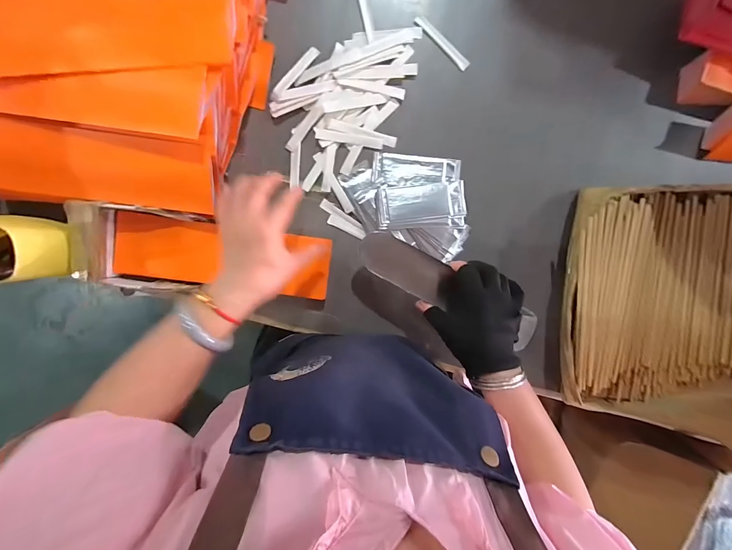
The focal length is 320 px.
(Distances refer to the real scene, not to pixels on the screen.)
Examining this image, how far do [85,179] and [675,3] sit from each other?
2.490 ft

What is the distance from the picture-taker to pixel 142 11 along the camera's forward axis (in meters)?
0.354

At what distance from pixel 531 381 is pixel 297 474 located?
420mm

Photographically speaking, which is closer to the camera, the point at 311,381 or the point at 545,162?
the point at 311,381

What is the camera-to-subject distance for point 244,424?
25.0 cm

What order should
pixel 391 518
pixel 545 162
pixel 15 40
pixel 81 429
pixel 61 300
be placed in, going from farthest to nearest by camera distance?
pixel 61 300 → pixel 545 162 → pixel 15 40 → pixel 81 429 → pixel 391 518

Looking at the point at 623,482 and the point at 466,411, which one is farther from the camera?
the point at 623,482

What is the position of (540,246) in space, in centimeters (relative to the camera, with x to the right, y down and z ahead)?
(25.7, -4.1, 47.2)

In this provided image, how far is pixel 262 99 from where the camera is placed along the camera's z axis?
0.425 m

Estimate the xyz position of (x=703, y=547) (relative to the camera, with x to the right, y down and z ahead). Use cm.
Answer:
(61.3, 49.3, 57.9)

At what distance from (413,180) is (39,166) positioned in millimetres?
436

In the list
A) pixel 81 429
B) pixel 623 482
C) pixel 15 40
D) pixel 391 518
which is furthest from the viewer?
pixel 623 482

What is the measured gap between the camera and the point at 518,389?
35.9cm

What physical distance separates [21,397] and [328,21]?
1764 mm

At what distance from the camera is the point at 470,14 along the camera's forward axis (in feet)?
1.409

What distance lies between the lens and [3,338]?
1.245m

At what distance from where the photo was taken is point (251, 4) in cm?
37.9

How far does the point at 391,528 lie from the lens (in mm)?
206

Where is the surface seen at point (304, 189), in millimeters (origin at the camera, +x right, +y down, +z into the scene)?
(-85, -118, 440)

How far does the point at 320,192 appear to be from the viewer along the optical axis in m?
0.447

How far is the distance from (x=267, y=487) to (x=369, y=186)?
1.176 feet

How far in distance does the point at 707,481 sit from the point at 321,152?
748 mm

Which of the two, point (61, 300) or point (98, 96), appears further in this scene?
point (61, 300)
